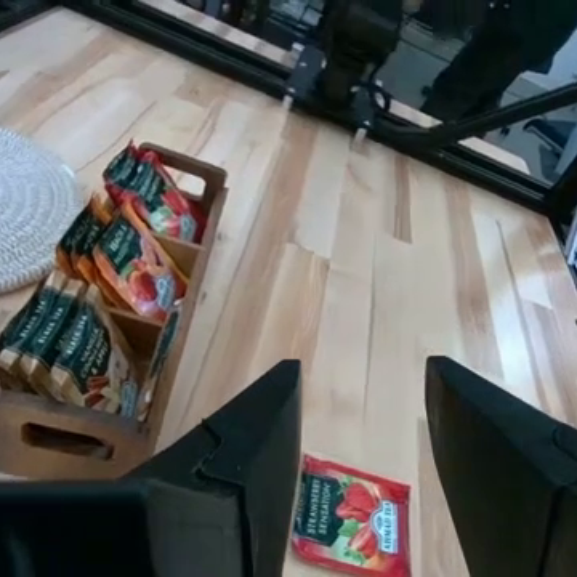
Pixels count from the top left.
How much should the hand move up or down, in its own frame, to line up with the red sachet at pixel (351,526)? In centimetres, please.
18.0 down
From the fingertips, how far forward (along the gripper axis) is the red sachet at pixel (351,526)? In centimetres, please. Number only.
14.6
